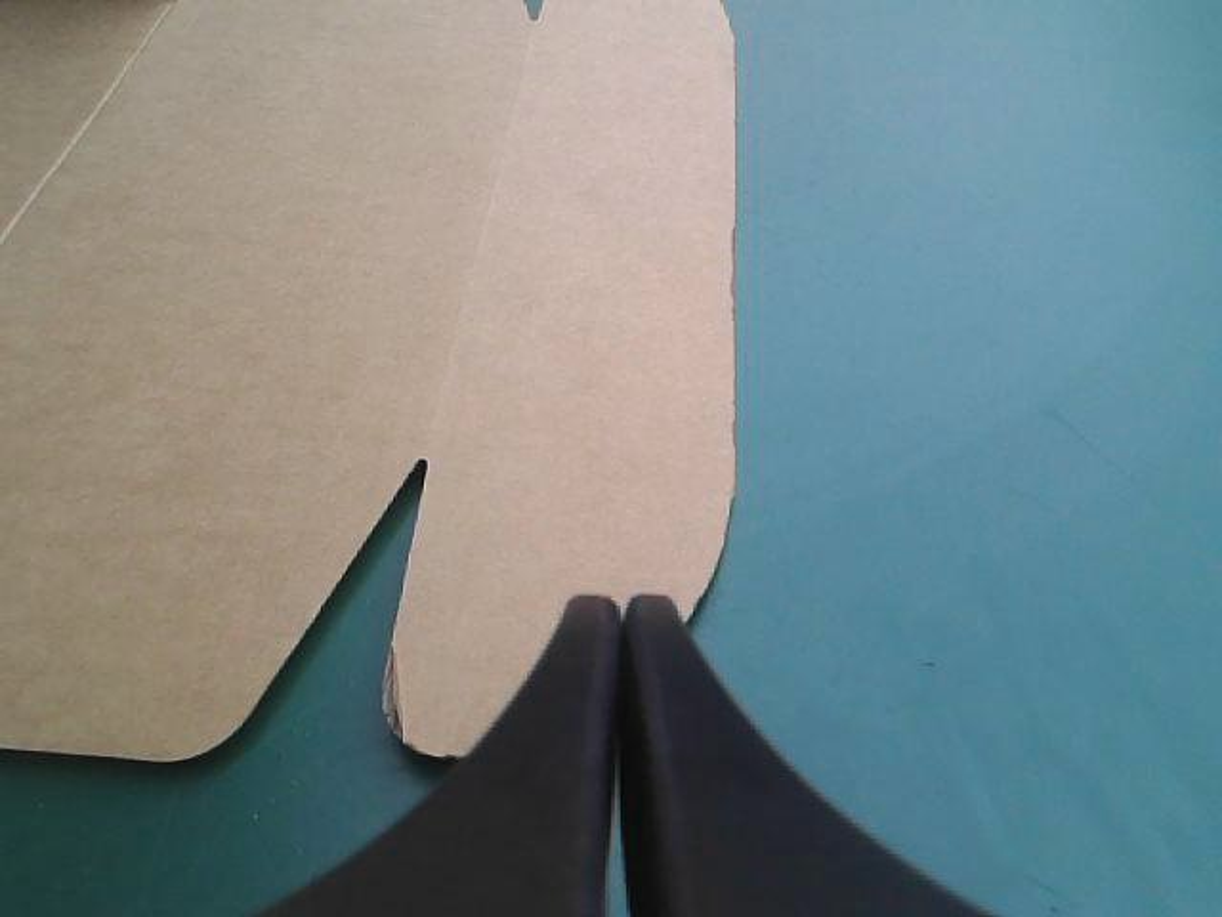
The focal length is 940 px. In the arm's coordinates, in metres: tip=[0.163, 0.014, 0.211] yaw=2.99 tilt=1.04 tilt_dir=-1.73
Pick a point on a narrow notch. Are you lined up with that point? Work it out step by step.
Narrow notch: pixel (411, 482)
Where the gripper would land if lowered vertically: (603, 902)
Offset right in the image ≈ -0.062 m
Offset up in the image ≈ 0.118 m
Image right, in the arm's axes = (cos(yaw), sin(yaw)) = (cos(2.99), sin(2.99)) = (-0.989, 0.151)
Image up, in the arm's axes = (-sin(yaw), cos(yaw)) = (-0.151, -0.989)
Move = offset right × image right + offset up × image up = -0.062 × (-0.989, 0.151) + 0.118 × (-0.151, -0.989) = (0.043, -0.126) m
Target = tip + move = (0.163, 0.014) + (0.043, -0.126) = (0.206, -0.112) m
Length of the move = √(0.043² + (-0.126)²) = 0.133 m
Lined up (within 0.02 m)? 0.133 ≥ 0.02, so no
